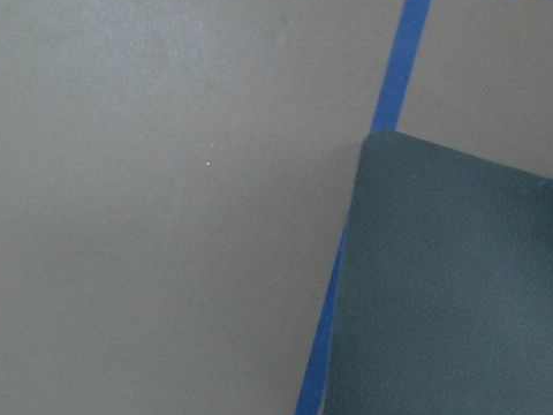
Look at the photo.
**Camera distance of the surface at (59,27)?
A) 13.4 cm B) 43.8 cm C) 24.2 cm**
C)

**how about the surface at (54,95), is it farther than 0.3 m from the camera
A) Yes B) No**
B)

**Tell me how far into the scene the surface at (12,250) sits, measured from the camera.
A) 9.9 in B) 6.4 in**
A)

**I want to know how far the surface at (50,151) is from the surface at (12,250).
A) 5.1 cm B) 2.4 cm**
A)

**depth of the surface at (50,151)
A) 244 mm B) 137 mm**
A)

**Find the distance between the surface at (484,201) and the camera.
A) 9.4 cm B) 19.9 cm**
B)

